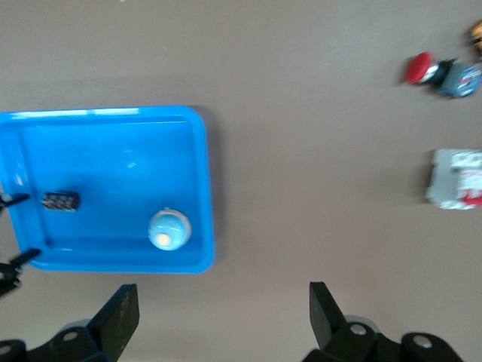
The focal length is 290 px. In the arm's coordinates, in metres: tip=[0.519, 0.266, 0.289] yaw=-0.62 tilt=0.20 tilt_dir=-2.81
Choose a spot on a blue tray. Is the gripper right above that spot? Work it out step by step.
Blue tray: at (134, 162)
Where the gripper would land: (256, 168)
Offset right in the image ≈ -0.189 m
Offset up in the image ≈ 0.008 m
Image right, in the arm's axes = (cos(yaw), sin(yaw)) = (cos(-0.62), sin(-0.62)) = (0.814, -0.581)
Image up, in the arm's axes = (-sin(yaw), cos(yaw)) = (0.581, 0.814)
Move = offset right * image right + offset up * image up = -0.189 * (0.814, -0.581) + 0.008 * (0.581, 0.814) = (-0.149, 0.116) m
Goal = tip + move = (0.519, 0.266) + (-0.149, 0.116) = (0.370, 0.382) m
Length of the move = sqrt((-0.149)^2 + 0.116^2) = 0.189 m
Lined up (within 0.02 m)? 0.189 >= 0.02, so no
